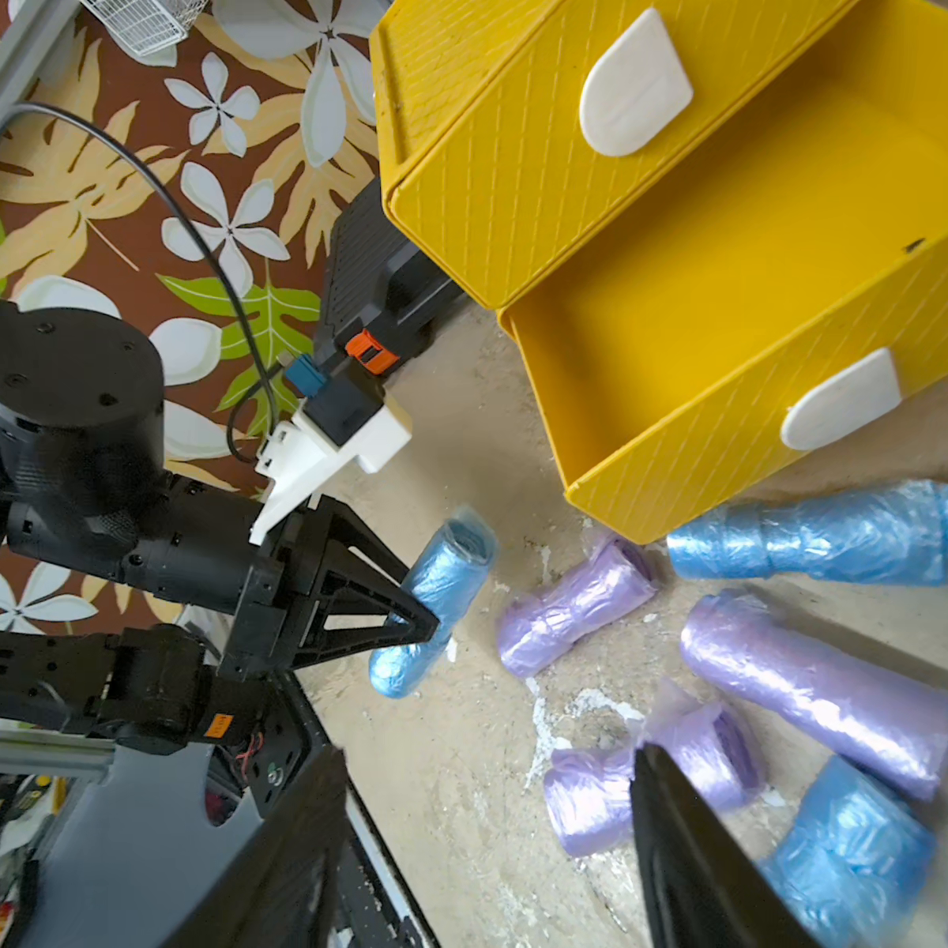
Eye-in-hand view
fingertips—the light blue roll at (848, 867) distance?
185 millimetres
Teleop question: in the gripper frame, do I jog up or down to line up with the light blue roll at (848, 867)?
down
